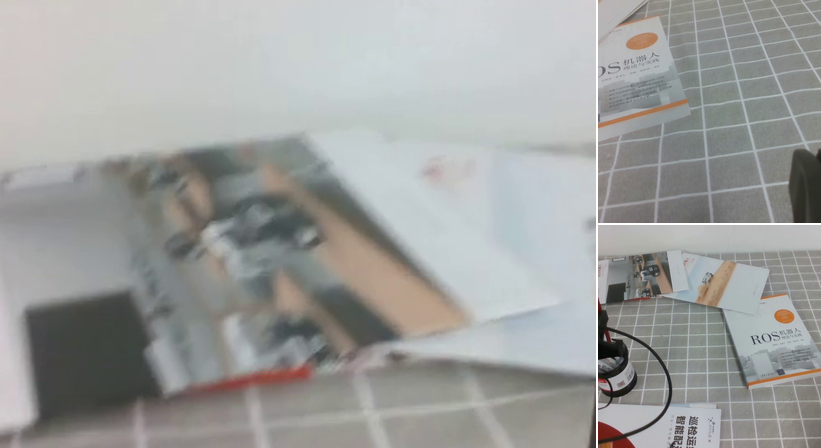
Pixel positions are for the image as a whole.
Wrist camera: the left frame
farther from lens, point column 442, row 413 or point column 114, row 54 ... point column 114, row 54
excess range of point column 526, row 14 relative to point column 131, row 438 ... 20 centimeters
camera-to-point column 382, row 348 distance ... 43 centimeters
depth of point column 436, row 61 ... 61 centimeters
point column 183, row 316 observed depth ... 44 centimeters
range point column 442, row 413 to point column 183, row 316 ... 12 centimeters
